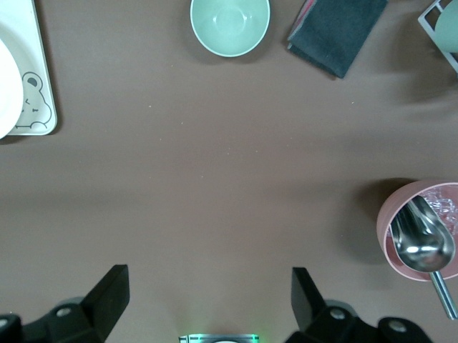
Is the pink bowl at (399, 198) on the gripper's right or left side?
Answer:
Right.
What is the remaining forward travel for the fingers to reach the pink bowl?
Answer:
About 12.6 inches.
